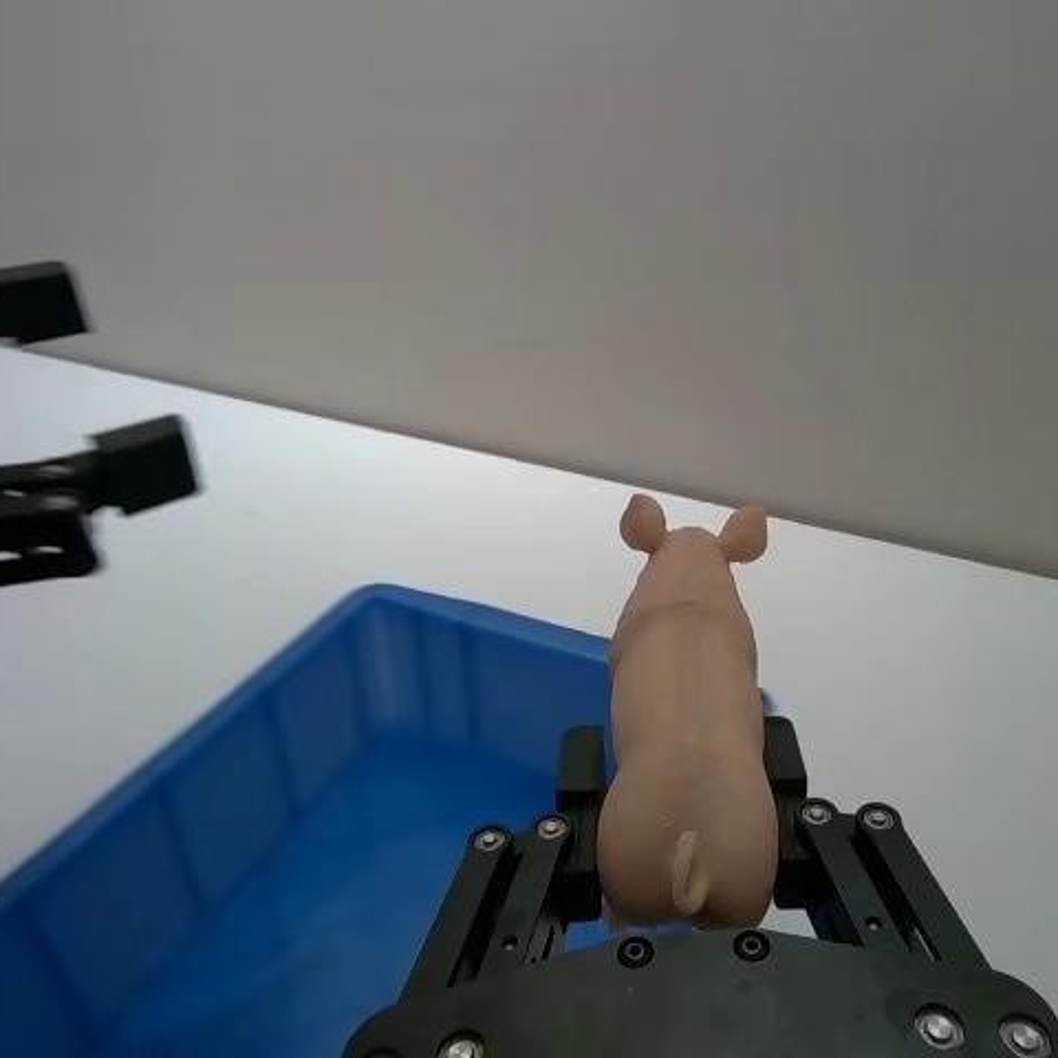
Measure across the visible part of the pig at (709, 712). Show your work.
True span: about 2.6 cm
Opposite edges: (612, 707), (764, 716)
Span in pixels = sqrt((764 - 612)^2 + (716 - 707)^2) = 152 px
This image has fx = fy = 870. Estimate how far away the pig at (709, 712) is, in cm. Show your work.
Depth = focal length * true span / span in pixels = 870 * 2.6 / 152 = 14.9 cm
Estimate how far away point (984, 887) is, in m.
0.337
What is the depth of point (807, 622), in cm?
47.4
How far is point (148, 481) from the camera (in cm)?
19.1
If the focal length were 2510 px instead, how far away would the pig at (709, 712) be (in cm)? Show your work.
Depth = focal length * true span / span in pixels = 2510 * 2.6 / 152 = 42.9 cm
